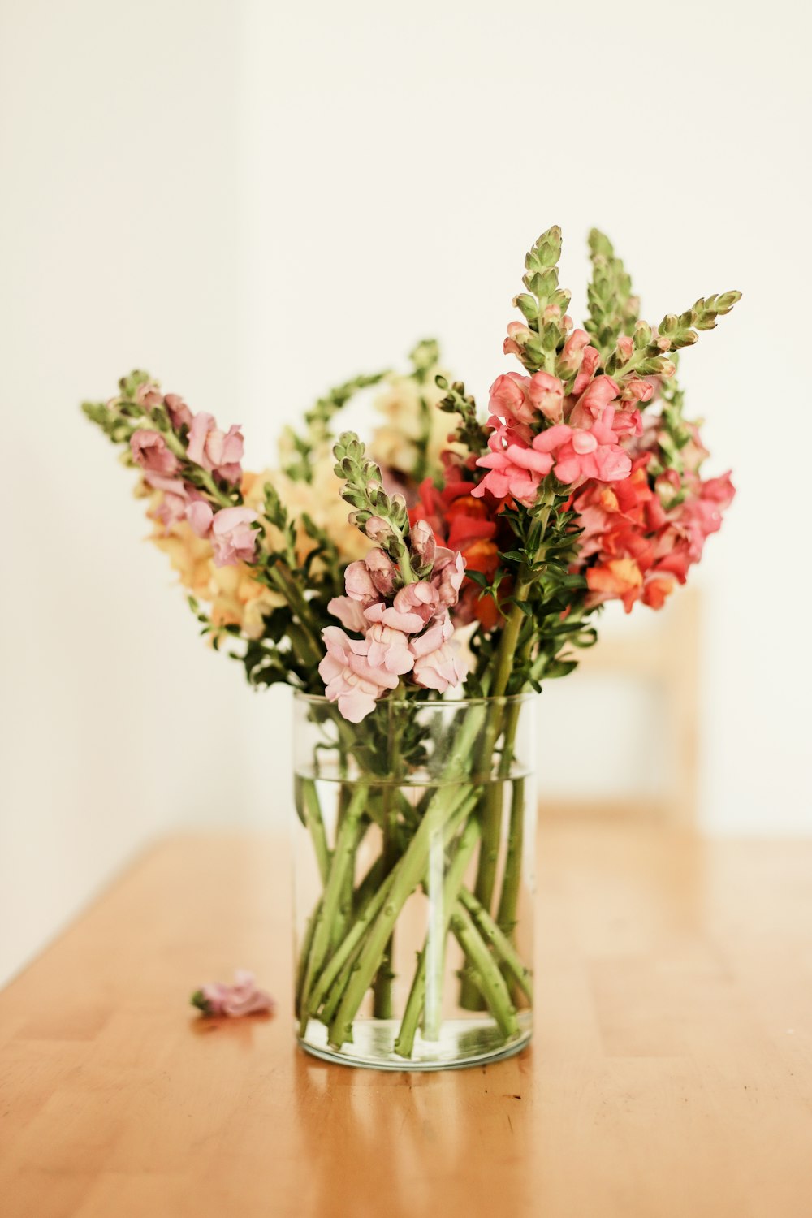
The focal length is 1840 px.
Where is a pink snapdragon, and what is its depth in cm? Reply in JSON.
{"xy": [392, 628], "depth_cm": 87.9}
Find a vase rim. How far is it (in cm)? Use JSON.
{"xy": [427, 703], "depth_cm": 94.4}
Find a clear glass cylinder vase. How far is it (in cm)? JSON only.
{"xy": [414, 879], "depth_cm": 96.1}
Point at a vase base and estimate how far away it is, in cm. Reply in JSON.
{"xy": [424, 1052], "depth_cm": 97.6}
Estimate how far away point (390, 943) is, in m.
0.966
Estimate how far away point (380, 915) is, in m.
0.966
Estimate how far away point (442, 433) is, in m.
1.070
